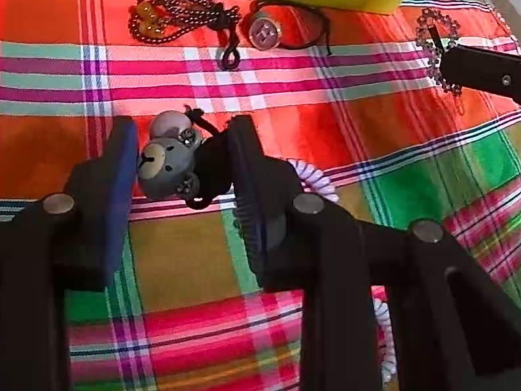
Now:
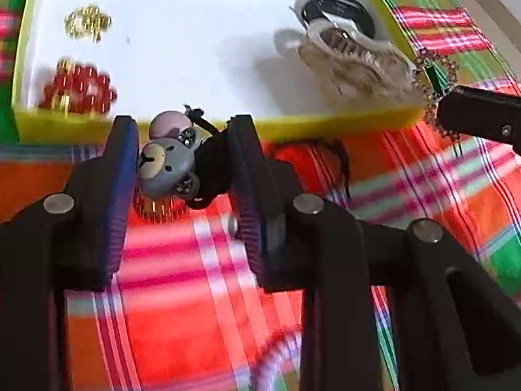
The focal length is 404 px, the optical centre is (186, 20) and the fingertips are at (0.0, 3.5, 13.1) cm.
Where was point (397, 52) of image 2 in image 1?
out of view
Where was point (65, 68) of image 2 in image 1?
out of view
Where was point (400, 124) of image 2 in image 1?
[377, 5]
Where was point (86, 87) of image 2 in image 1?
out of view
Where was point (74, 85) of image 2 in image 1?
out of view
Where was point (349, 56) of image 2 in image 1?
out of view
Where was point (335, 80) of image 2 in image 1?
out of view
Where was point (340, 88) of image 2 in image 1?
out of view
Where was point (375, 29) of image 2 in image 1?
out of view
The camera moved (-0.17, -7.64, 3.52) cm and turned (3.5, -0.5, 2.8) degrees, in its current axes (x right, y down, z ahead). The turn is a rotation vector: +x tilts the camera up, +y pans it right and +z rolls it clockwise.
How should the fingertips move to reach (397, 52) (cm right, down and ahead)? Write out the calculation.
Same point in image 1: out of view, so can't triangulate
Estimated depth ≈ 26.4 cm
Right of the camera ≈ 15.3 cm
Down from the camera ≈ 2.3 cm
Offset = (right, down, depth) - fingertips = (15.3, 2.3, 26.4) - (0.0, 3.5, 13.1) = (15.3, -1.2, 13.3) cm
Between the fingers? no
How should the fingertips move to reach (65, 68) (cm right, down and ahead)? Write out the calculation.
Same point in image 1: out of view, so can't triangulate
Estimated depth ≈ 21.6 cm
Right of the camera ≈ -6.7 cm
Down from the camera ≈ 2.6 cm
Offset = (right, down, depth) - fingertips = (-6.7, 2.6, 21.6) - (0.0, 3.5, 13.1) = (-6.7, -0.9, 8.5) cm
Between the fingers? no
